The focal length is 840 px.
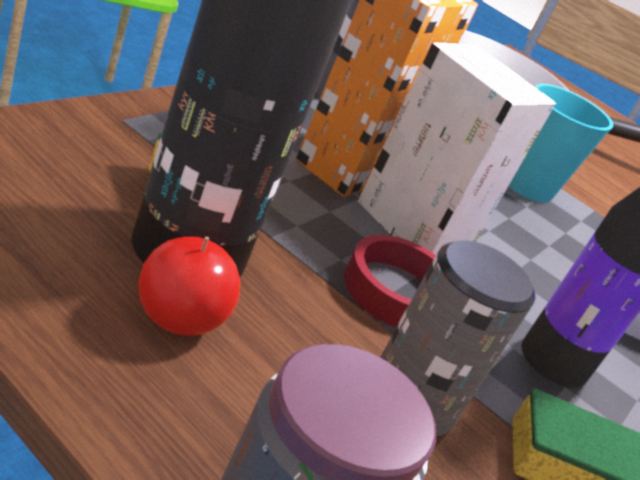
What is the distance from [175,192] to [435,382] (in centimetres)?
21.0

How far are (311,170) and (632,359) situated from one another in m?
0.333

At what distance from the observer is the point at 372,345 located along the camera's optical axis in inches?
24.31

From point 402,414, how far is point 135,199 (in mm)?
333

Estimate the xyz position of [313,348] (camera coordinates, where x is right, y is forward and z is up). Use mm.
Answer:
(-3, 420, -54)

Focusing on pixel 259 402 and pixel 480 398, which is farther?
pixel 480 398

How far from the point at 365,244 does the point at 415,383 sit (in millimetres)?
172

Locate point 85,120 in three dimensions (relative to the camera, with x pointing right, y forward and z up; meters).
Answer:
(-0.202, 0.724, 0.103)

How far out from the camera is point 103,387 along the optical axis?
1.619ft

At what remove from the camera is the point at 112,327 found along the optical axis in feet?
1.757

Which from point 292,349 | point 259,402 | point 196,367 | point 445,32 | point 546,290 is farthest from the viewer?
point 546,290

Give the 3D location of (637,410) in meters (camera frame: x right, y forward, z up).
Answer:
(0.254, 0.672, -0.136)

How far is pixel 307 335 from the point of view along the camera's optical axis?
0.600 meters

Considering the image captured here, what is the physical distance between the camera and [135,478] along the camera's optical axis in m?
0.451

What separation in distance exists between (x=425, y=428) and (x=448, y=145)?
34.0 centimetres

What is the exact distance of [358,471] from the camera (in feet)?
1.204

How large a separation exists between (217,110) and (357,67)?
243mm

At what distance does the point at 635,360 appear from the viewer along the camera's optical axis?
732 millimetres

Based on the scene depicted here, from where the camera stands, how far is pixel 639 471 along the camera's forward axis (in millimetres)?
556

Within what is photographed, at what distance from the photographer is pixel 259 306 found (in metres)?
0.606

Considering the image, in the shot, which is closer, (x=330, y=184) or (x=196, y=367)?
(x=196, y=367)

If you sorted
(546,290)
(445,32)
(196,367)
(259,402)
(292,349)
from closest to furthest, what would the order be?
(259,402)
(196,367)
(292,349)
(445,32)
(546,290)
